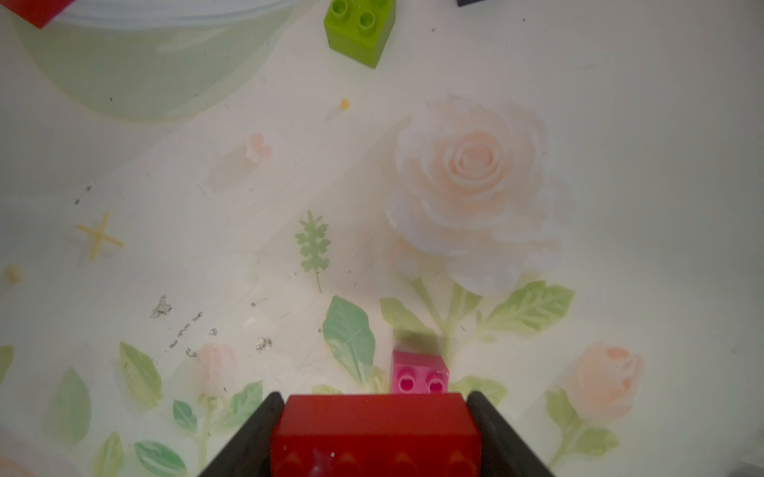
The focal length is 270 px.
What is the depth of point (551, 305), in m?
0.174
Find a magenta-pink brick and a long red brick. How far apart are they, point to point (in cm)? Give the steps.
Magenta-pink brick: pixel (420, 374), depth ≈ 15.9 cm
Long red brick: pixel (374, 433), depth ≈ 7.5 cm
Gap in the image plane ≈ 3.5 cm
Depth gap = 15.9 - 7.5 = 8.4 cm
Total distance = √(gap in the image plane² + depth gap²) = √(3.5² + 8.4²) = 9.1 cm
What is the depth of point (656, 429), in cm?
17.4
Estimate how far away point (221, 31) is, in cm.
17.7
